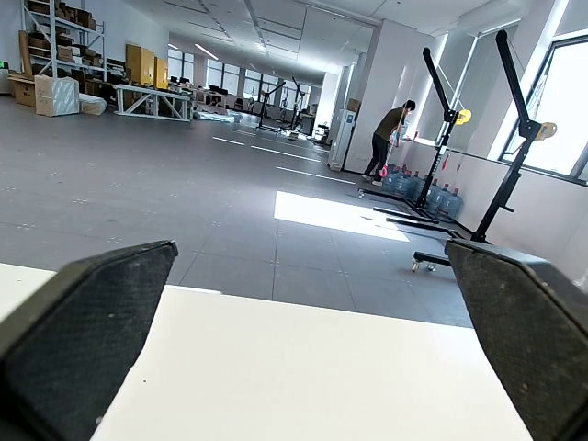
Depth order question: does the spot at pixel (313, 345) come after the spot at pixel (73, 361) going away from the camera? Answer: yep
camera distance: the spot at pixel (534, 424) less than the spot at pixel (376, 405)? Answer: yep
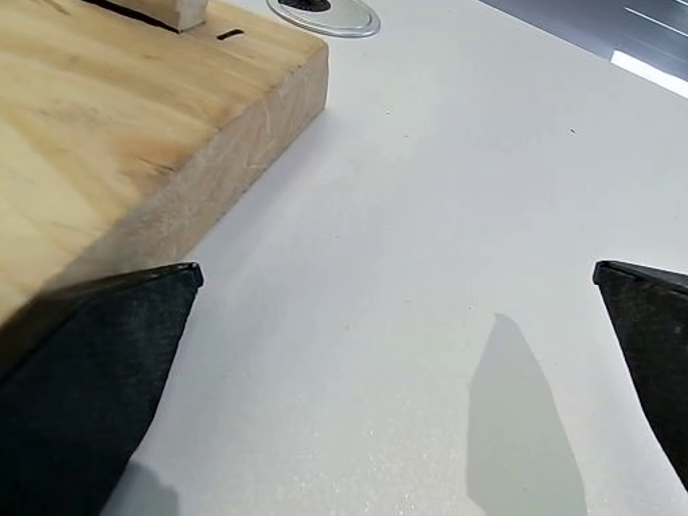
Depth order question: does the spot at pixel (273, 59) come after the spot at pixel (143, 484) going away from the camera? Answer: yep
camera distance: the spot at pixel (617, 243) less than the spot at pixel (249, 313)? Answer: nope
